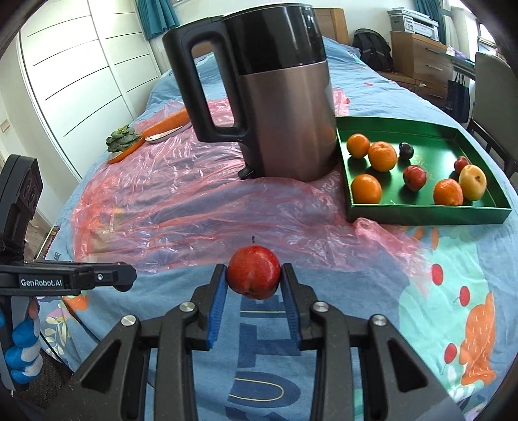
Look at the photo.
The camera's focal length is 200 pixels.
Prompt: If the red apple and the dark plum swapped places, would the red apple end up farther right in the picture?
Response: yes

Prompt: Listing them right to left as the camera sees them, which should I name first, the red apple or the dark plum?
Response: the dark plum

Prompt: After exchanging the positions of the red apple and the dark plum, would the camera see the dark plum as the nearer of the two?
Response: yes

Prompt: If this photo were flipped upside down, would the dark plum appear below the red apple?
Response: yes

